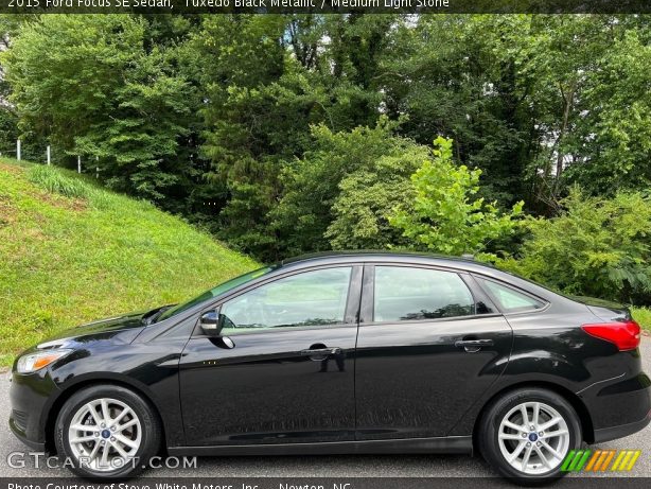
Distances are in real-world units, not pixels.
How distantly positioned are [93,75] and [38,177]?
18.1ft

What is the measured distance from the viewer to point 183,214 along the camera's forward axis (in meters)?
22.2

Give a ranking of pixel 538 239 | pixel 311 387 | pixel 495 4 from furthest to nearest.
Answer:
pixel 495 4 → pixel 538 239 → pixel 311 387

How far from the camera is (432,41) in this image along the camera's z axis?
19.3 m

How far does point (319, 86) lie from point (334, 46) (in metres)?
2.54

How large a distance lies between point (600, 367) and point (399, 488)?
1.54 metres

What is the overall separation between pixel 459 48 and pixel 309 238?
975cm

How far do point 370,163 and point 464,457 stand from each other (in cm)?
1326

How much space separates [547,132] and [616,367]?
20.4 metres

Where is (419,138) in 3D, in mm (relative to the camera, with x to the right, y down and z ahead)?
(4125, -4657, 21352)

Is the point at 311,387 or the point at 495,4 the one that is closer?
the point at 311,387

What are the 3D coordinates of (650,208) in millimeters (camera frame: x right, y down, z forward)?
(6816, -755, 10137)

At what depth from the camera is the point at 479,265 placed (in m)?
3.56

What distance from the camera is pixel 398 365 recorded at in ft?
10.4

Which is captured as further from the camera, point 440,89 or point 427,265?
point 440,89

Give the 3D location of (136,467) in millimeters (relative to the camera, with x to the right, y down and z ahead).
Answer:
(-1244, 1465, 3215)

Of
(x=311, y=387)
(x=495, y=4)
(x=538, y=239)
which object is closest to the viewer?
(x=311, y=387)

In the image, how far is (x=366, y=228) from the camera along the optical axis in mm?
14051

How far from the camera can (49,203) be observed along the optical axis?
13115 mm

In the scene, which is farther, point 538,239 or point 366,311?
point 538,239

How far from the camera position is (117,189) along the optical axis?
19.4 metres

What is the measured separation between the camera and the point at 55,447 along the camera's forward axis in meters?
3.34

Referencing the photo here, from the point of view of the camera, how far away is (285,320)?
3.35 m
